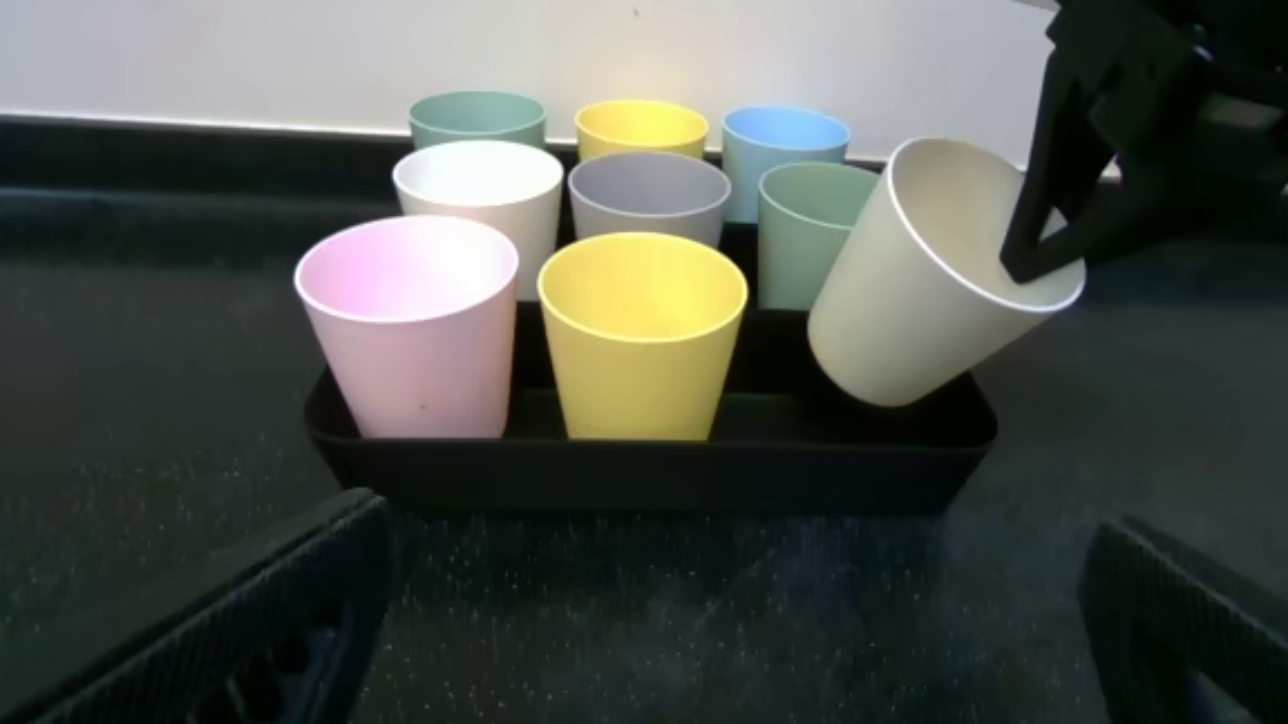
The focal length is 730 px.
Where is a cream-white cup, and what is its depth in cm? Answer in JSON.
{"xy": [929, 278], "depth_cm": 22.6}
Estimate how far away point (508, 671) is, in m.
0.224
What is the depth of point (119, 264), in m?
0.399
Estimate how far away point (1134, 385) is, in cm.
38.1
